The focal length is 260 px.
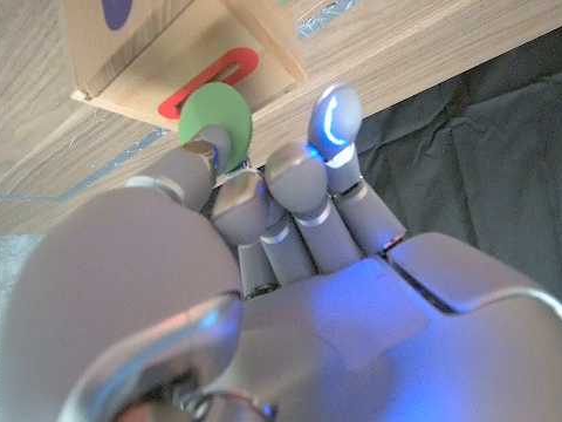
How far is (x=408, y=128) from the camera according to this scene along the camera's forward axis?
486mm

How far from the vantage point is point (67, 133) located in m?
0.28

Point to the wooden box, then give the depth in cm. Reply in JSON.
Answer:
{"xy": [170, 53], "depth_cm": 11.6}

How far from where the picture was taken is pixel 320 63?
11.51 inches

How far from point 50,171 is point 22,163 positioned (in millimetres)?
31

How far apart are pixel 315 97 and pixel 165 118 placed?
0.817ft

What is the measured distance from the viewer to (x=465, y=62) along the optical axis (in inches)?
15.30

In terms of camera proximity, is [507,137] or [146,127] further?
[507,137]

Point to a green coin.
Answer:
[213, 116]

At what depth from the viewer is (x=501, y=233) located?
1.416ft

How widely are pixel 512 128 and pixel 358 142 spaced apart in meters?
0.24

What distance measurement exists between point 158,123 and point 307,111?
0.27 metres

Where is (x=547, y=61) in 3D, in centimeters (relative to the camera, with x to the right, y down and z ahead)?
(41.9, -21.6, 40.5)

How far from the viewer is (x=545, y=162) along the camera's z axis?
1.339 ft

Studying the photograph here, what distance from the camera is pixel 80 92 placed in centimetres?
12.3

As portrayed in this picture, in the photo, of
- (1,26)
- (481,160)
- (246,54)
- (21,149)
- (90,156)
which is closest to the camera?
(246,54)

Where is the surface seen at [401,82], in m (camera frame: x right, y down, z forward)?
(0.180, -0.176, 0.390)

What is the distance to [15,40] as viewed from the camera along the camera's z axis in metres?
0.18

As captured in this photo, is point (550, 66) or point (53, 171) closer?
point (53, 171)
